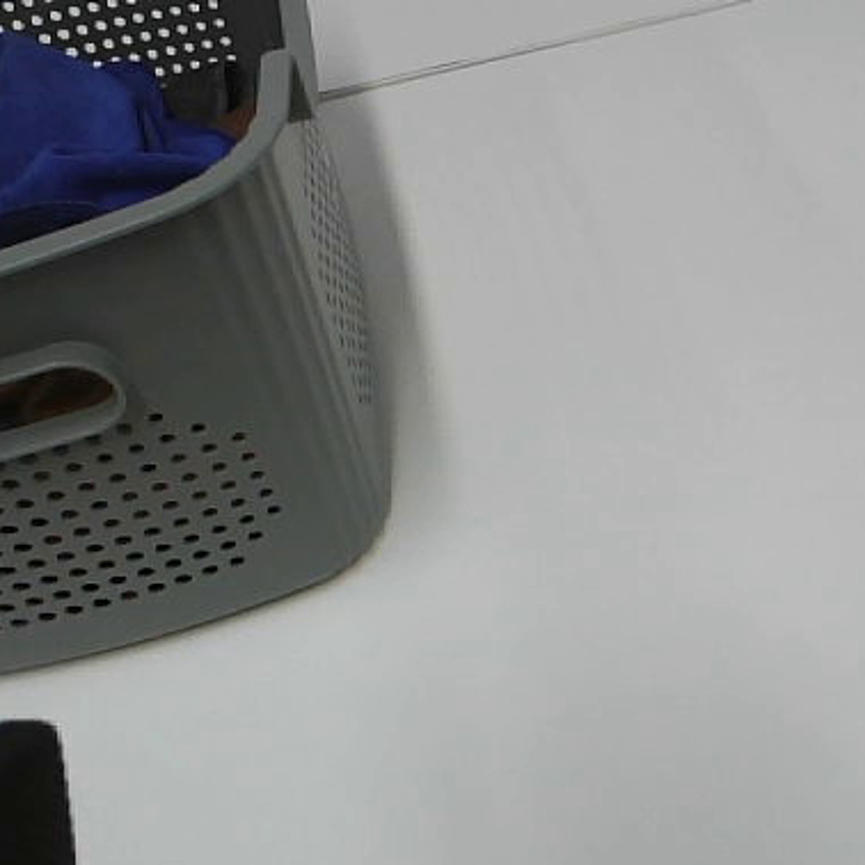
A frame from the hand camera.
<question>For alignment with the gripper, which side of the frame should the grey basket at 163,509 be shifted toward?</question>
<answer>Right</answer>
<question>Suppose the gripper extends 110 millimeters forward. Do the fingertips end up short of the point level with the grey basket at 163,509?</question>
<answer>Yes</answer>
